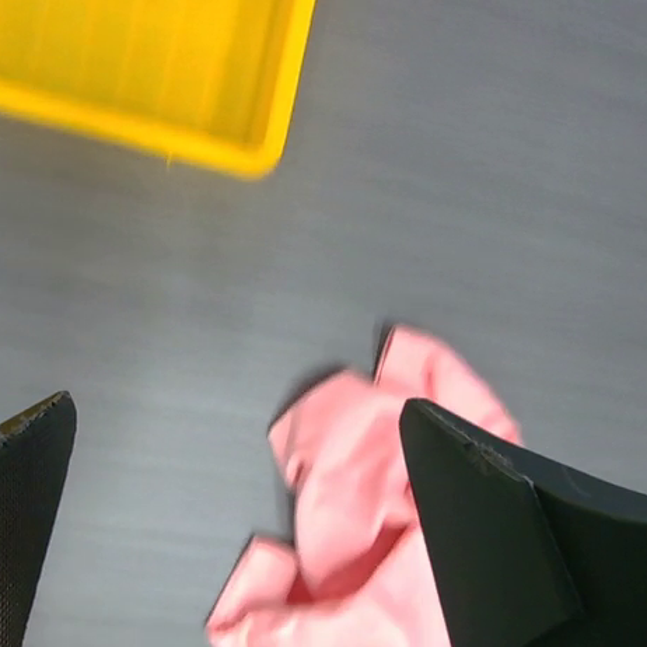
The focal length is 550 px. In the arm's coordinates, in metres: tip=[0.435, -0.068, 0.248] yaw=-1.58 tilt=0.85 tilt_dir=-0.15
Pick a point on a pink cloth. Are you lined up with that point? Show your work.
Pink cloth: at (339, 602)
Going straight down, the gripper lands at: (189, 353)
Error right in the image: about 0.098 m
Error up in the image: about -0.166 m
Image right, in the arm's axes = (cos(yaw), sin(yaw)) = (cos(-1.58), sin(-1.58)) = (-0.009, -1.000)
Image up, in the arm's axes = (-sin(yaw), cos(yaw)) = (1.000, -0.009)
Move = error right * image right + error up * image up = 0.098 * (-0.009, -1.000) + (-0.166) * (1.000, -0.009) = (-0.167, -0.097) m
Target = tip + move = (0.435, -0.068) + (-0.167, -0.097) = (0.268, -0.165) m
Length of the move = sqrt((-0.167)^2 + (-0.097)^2) = 0.193 m
Lined up (within 0.02 m)? 0.193 >= 0.02, so no
